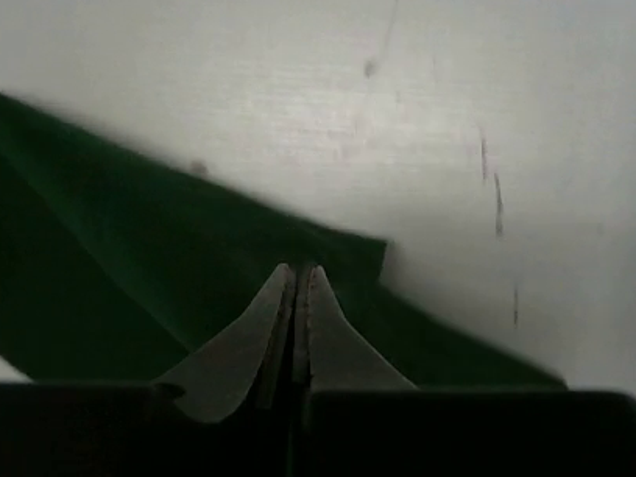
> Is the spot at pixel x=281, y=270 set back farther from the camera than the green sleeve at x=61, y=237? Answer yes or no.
no
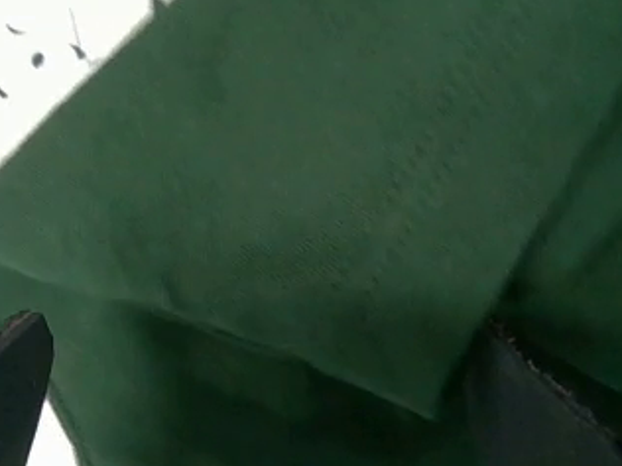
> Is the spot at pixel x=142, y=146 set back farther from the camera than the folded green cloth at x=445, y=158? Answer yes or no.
yes
